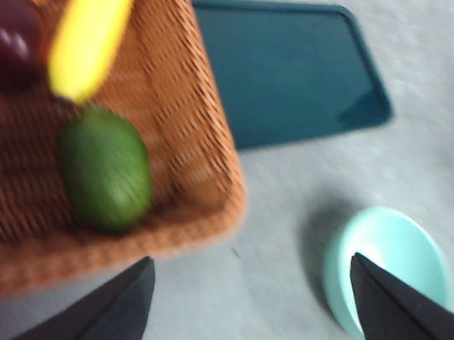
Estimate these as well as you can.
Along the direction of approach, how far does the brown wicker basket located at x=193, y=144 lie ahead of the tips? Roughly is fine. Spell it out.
Eighteen centimetres.

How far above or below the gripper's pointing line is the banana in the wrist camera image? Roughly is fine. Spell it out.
Up seven centimetres.

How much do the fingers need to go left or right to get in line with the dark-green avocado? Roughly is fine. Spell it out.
Left nine centimetres.

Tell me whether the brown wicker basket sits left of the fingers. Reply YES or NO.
YES.

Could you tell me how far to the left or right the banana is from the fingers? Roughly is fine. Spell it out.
Left twelve centimetres.

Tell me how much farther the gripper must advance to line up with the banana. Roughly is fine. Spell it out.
Nineteen centimetres.

